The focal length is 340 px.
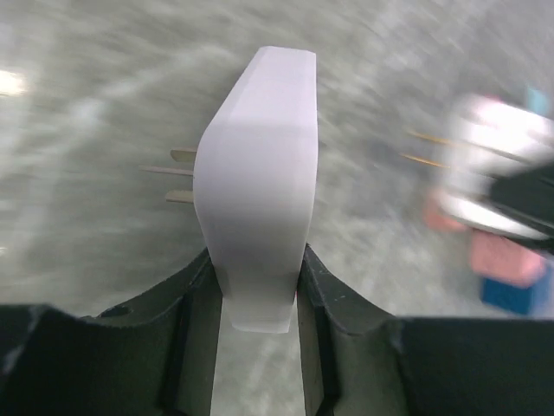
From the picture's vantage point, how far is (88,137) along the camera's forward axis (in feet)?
0.546

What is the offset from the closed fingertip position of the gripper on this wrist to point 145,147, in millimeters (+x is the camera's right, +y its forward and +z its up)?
(-64, 33, 51)

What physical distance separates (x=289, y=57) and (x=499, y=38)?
0.365 metres

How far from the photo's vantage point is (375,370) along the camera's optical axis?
44 millimetres

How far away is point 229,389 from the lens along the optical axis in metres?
0.241

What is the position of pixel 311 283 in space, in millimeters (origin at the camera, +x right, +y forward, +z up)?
(10, 97, -21)

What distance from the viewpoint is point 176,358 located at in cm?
7.3

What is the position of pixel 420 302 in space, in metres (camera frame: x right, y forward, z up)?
(0.161, 0.374, -0.103)

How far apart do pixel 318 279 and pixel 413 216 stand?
271 mm

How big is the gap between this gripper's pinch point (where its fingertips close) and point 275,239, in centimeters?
5.5

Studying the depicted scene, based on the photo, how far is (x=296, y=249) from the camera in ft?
0.330

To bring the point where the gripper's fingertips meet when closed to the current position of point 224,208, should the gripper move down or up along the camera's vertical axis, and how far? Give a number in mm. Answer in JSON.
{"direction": "up", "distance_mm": 18}

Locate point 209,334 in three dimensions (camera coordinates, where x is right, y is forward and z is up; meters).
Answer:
(-0.021, 0.108, -0.039)

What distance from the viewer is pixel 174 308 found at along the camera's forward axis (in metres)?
0.077

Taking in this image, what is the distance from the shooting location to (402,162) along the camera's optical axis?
0.315m

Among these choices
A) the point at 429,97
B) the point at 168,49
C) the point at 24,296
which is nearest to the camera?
the point at 24,296

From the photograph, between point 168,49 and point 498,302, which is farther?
point 498,302

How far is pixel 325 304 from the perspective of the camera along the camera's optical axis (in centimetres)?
8.1

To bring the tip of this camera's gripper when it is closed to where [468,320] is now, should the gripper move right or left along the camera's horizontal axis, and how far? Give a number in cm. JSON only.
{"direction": "right", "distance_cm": 2.5}

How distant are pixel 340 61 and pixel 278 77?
14.6cm

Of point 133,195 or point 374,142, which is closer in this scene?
point 133,195

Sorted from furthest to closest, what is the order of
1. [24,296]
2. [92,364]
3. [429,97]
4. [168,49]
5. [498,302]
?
[498,302] > [429,97] > [168,49] > [24,296] > [92,364]

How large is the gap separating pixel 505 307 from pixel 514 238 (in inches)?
11.86

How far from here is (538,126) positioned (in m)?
0.178

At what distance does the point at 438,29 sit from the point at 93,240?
0.340 m

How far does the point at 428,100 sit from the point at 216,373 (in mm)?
303

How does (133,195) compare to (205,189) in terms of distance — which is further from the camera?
(133,195)
